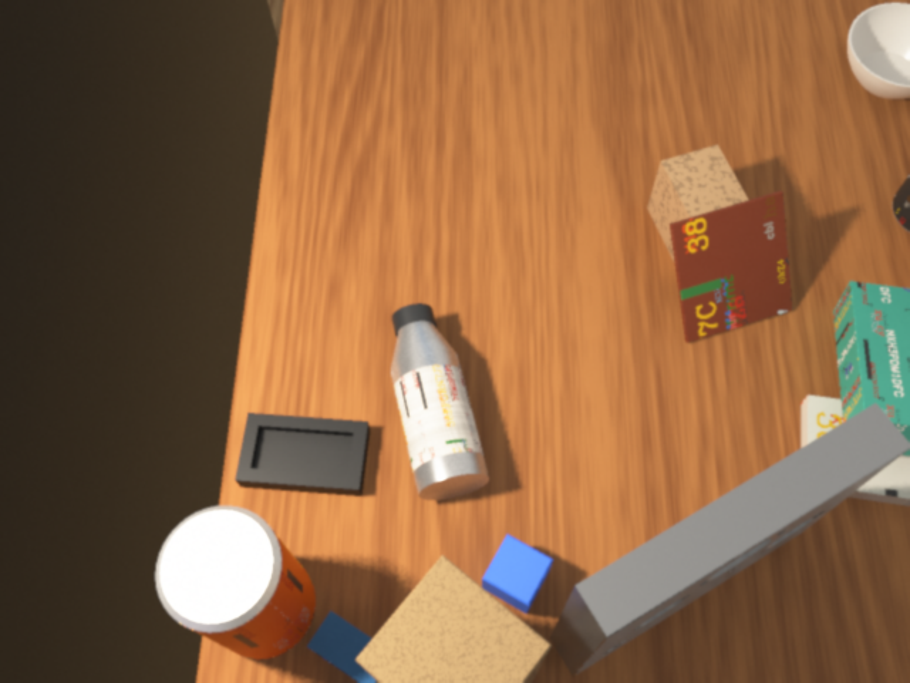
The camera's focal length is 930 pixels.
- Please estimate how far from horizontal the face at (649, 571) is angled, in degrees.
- 0°
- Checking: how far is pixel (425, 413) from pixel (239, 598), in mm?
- 175 millimeters
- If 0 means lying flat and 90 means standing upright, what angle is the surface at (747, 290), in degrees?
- 49°
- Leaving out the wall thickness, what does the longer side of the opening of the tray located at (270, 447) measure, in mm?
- 65 millimeters
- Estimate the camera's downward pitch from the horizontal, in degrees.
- 64°
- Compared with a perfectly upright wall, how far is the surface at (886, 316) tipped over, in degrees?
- 79°
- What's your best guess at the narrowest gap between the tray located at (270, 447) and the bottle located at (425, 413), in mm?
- 23 millimeters
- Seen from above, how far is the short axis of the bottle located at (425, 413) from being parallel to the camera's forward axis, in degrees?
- 77°
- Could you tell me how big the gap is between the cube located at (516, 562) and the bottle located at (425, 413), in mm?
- 39 millimeters
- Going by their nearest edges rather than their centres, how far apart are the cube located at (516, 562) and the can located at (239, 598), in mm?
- 106 millimeters
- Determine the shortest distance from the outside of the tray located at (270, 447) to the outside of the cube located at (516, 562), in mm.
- 100 millimeters
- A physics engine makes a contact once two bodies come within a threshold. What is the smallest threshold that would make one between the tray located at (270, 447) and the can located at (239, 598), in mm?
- 43 millimeters
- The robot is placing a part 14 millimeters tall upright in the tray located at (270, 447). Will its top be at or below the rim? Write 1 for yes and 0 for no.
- 0
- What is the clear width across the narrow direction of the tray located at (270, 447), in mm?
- 30 millimeters
